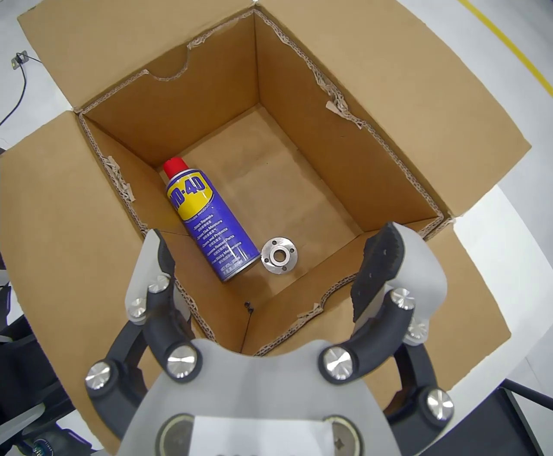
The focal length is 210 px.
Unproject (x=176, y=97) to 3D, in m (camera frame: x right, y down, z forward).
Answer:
(-0.116, -0.156, 0.251)

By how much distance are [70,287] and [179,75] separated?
0.242 m

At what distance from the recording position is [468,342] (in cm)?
16.4

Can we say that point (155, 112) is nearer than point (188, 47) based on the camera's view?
No

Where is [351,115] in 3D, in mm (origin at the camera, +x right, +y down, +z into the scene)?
(81, -105, 199)

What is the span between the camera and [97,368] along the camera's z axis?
0.209 ft

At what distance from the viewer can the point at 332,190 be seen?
13.01 inches

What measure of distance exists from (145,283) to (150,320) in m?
0.020

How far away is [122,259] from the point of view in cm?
17.1

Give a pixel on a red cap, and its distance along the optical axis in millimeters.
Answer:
[176,167], 291 millimeters

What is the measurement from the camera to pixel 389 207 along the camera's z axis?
23.2cm

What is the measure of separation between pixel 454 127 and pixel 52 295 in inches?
15.29

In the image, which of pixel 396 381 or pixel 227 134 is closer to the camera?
pixel 396 381

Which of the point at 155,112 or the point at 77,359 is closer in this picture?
the point at 77,359

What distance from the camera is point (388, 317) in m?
0.064

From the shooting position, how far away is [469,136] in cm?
17.9

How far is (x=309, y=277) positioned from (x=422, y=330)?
0.703 ft

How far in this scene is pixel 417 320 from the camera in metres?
0.071
